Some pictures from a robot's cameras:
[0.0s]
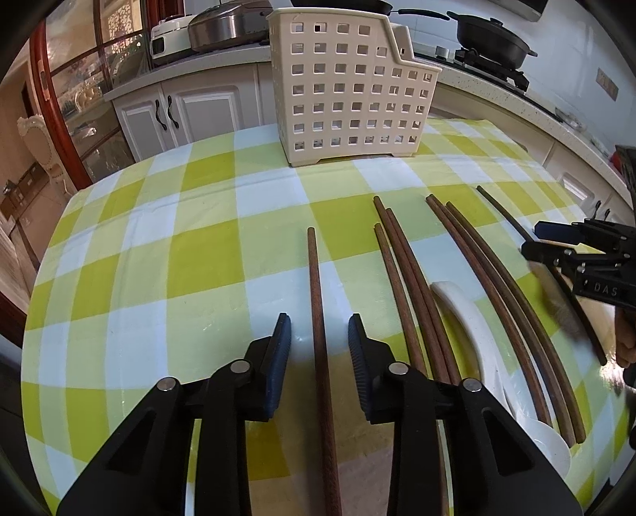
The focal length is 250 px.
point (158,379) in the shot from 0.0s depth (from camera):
10.6 cm
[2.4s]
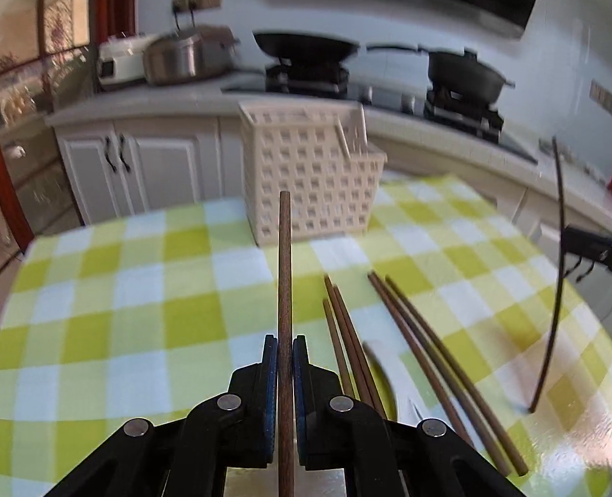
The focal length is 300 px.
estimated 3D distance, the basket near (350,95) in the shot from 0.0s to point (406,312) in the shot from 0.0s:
17.1 cm
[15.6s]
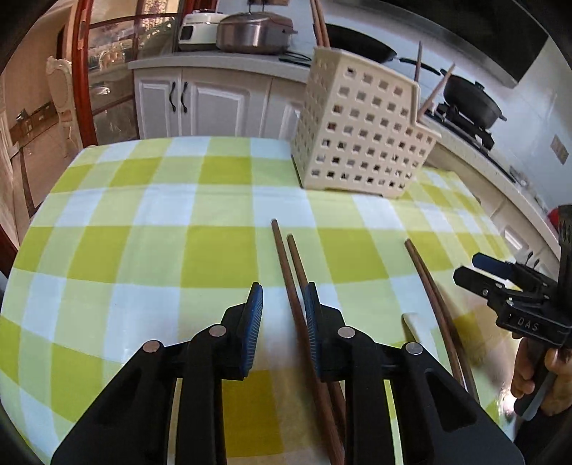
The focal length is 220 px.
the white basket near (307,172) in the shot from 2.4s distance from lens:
28.8 cm
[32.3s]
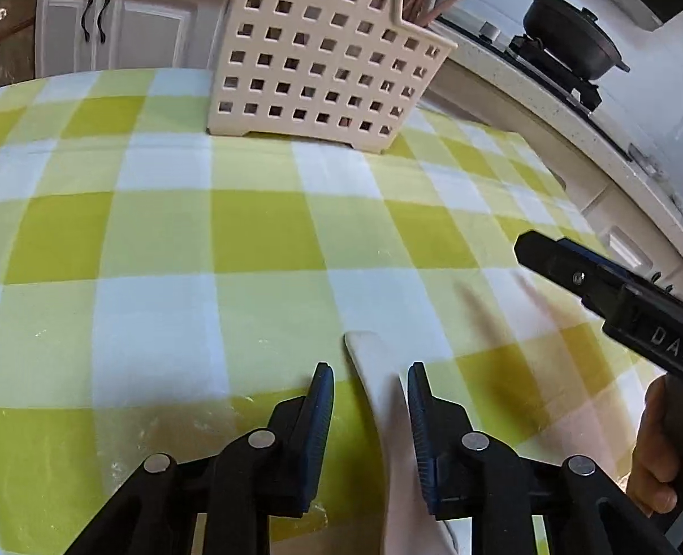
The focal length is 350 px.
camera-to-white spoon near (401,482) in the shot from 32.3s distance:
11.2 cm
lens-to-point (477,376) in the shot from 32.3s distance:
16.8 cm
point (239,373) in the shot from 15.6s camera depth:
6.5 cm
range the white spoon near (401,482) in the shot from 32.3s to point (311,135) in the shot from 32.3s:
21.7 cm
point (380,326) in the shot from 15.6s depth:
14.6 cm
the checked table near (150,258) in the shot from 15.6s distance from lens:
14.4 cm
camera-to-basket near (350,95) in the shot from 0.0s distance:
16.7 cm
